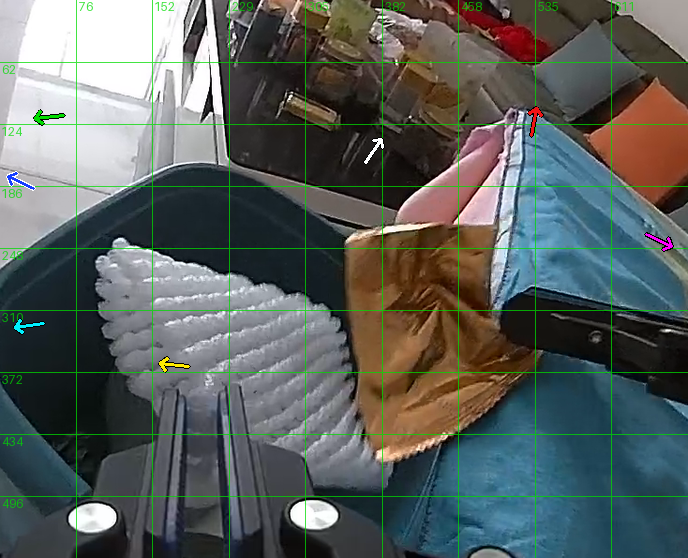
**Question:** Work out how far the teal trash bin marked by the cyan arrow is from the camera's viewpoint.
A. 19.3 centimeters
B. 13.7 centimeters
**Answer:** A

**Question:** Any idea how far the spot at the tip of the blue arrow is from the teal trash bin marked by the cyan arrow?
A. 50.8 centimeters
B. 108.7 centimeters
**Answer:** B

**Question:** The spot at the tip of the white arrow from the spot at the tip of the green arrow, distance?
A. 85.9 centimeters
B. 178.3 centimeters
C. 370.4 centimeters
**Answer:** A

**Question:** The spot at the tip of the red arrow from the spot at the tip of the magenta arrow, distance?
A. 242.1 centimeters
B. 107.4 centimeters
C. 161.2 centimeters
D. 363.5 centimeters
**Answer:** C

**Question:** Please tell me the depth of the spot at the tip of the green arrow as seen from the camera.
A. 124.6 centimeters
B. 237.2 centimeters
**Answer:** A

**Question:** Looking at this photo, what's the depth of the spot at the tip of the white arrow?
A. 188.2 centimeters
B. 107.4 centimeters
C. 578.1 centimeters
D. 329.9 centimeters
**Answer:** B

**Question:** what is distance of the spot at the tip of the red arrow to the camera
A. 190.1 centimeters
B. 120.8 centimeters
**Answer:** A

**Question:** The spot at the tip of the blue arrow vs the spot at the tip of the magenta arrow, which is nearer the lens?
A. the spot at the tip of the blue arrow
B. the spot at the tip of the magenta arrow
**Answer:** B

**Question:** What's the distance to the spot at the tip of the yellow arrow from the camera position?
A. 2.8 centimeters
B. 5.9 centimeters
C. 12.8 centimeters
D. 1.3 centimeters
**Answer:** C

